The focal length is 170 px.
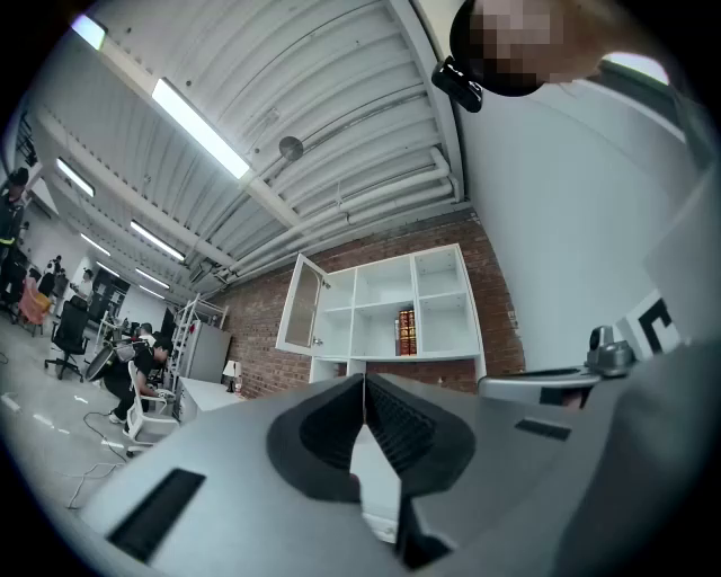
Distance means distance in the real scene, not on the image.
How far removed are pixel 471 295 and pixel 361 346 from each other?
732 mm

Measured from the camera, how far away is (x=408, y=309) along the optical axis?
40.62 inches

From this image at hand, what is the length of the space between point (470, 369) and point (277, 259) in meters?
2.466

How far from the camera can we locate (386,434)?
0.080 m

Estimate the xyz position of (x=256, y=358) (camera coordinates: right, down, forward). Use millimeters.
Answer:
(-1306, 872, 1813)

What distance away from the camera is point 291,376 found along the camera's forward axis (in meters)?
1.459

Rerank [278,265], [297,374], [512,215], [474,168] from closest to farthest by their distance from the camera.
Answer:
[512,215], [474,168], [297,374], [278,265]

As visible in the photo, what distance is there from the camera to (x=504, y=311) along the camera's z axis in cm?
92.7

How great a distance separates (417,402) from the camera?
69 mm

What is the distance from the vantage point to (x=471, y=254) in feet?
3.930

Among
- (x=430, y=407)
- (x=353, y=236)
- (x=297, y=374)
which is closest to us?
(x=430, y=407)

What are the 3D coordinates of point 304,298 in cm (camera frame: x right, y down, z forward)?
(-38.6, 6.6, 110.7)

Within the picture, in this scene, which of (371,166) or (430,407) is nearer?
(430,407)

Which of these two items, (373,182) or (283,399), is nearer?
(283,399)

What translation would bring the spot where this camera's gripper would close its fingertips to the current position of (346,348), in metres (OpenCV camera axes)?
(-0.127, 0.403, 1.127)

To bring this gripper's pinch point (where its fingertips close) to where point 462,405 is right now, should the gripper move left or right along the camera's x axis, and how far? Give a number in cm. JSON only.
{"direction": "right", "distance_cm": 3.8}

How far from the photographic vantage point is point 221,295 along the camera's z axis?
339.0 cm

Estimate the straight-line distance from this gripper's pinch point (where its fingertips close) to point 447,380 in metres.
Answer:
1.083

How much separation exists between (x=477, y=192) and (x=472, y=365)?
1339 millimetres

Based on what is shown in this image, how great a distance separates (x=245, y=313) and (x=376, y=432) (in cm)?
299.3

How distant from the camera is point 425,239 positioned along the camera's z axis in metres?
1.455

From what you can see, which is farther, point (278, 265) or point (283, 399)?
point (278, 265)

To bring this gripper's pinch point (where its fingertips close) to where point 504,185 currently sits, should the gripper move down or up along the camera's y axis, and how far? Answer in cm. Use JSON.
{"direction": "up", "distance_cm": 63.8}

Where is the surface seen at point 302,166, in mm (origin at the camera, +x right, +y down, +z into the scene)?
(-609, -1247, 1463)

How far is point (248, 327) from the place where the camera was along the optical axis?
2185 mm

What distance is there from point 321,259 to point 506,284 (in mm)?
1848

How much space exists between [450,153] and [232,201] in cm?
250.4
